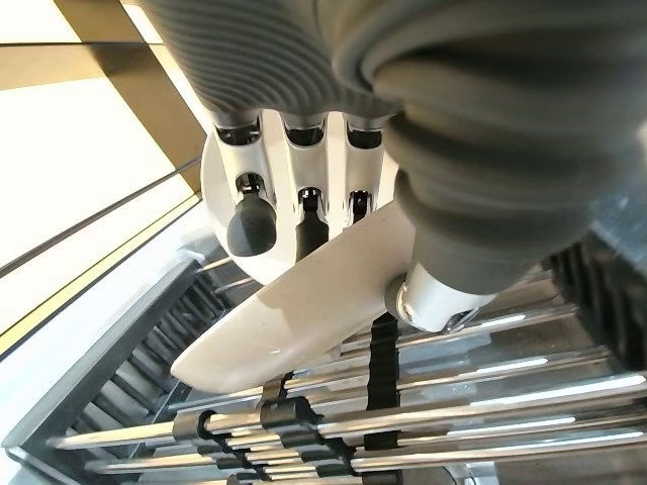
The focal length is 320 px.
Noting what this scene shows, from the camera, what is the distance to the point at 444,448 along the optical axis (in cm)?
15.2

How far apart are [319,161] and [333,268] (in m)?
0.068

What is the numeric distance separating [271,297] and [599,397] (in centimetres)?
12.7

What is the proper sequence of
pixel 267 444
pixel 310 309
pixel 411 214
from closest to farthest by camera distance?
pixel 411 214 < pixel 310 309 < pixel 267 444

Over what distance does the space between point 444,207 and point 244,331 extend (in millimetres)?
96

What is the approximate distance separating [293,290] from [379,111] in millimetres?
66

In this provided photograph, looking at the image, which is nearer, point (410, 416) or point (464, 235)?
point (464, 235)

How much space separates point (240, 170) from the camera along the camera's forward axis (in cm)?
13.5

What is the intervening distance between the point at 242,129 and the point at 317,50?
6.1cm

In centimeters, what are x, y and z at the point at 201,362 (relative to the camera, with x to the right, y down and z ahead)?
(-5.6, 4.4, 13.7)

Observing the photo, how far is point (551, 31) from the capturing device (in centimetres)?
4.0

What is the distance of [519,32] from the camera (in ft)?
0.136

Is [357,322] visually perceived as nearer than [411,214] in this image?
No

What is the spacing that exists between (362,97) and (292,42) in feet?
0.076

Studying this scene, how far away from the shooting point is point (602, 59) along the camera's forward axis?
0.135ft

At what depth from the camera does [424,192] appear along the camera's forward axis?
2.48 inches

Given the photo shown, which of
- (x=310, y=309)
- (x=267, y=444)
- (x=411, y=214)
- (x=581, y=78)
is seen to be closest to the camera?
(x=581, y=78)

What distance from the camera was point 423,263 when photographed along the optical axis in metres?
0.081

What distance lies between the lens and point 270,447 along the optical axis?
0.553ft

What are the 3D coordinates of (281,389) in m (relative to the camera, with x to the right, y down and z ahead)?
(-0.025, 0.067, 0.165)

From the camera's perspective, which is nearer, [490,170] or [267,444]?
[490,170]

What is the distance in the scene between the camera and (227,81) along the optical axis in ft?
0.264

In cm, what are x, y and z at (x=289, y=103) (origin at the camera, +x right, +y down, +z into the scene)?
(-1.1, -4.3, 8.7)
